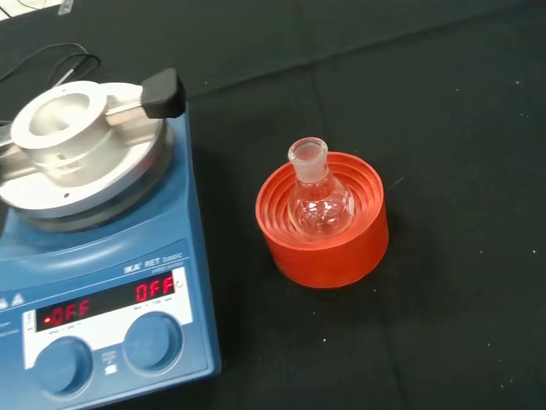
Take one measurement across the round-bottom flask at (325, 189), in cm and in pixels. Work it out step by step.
Physical size: about 4.0 cm
Opposite edges: (293, 189), (349, 189)
Size in pixels = 349 - 293 = 56 px
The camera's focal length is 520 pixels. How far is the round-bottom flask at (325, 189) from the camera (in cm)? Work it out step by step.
Depth = focal length * physical size / size in pixels = 520 * 4.0 / 56 = 37.1 cm
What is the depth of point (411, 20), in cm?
57.9
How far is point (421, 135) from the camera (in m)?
0.464
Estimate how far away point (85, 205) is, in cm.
37.9
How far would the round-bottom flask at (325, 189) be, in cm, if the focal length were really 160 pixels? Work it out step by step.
Depth = focal length * physical size / size in pixels = 160 * 4.0 / 56 = 11.4 cm
